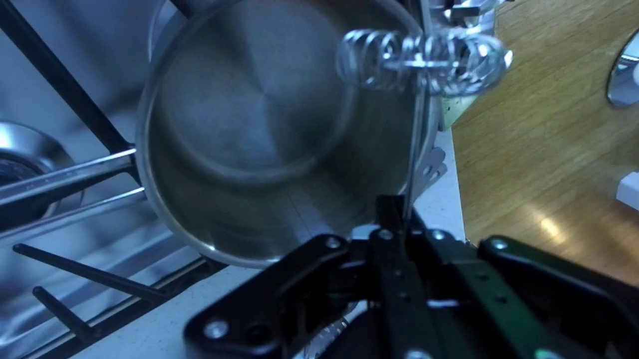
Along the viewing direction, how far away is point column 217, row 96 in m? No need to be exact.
Looking through the camera, point column 217, row 96 is about 0.27 meters away.
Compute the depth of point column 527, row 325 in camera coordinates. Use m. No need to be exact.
Point column 527, row 325 appears at a camera distance of 0.08 meters.
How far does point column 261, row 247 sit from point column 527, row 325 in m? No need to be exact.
The straight-line distance between point column 527, row 325 and point column 261, row 247 is 0.19 meters.
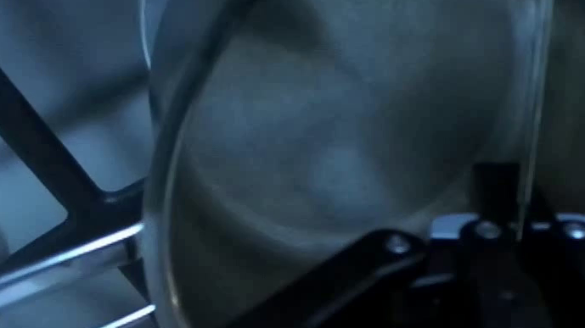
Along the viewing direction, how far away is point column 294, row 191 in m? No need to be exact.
Looking through the camera, point column 294, row 191 is about 0.26 meters away.
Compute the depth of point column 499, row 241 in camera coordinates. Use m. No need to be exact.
Point column 499, row 241 appears at a camera distance of 0.12 meters.
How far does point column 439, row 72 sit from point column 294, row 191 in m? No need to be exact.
The straight-line distance between point column 294, row 191 and point column 439, row 72 is 0.08 meters.
